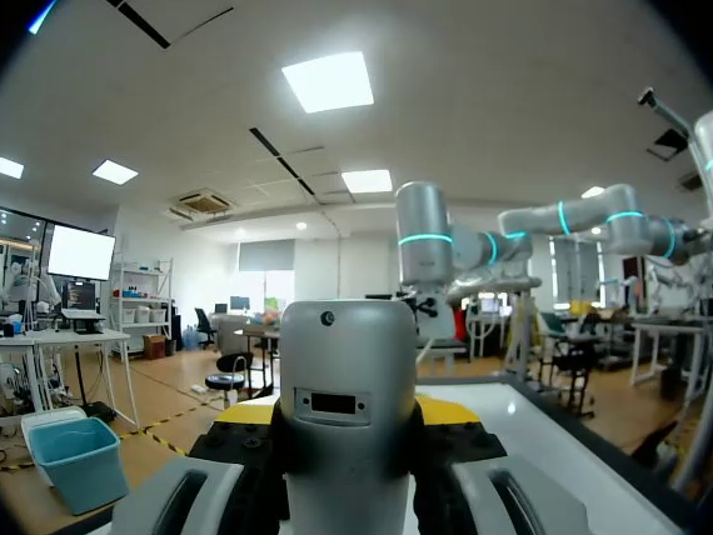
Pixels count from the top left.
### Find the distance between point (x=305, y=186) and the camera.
357.8 centimetres.

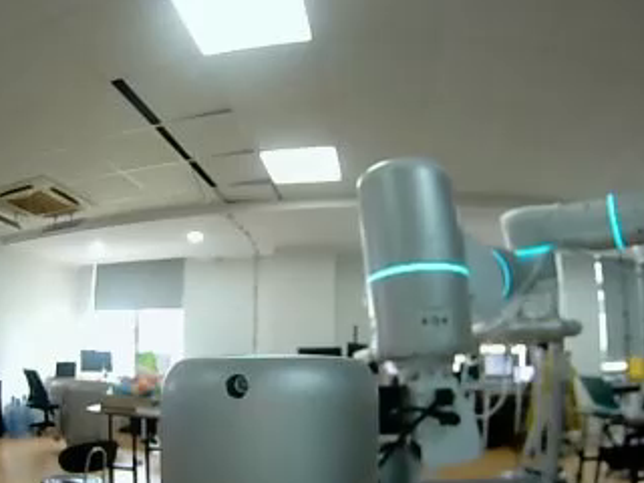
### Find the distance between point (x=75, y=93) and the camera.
227.9 centimetres.

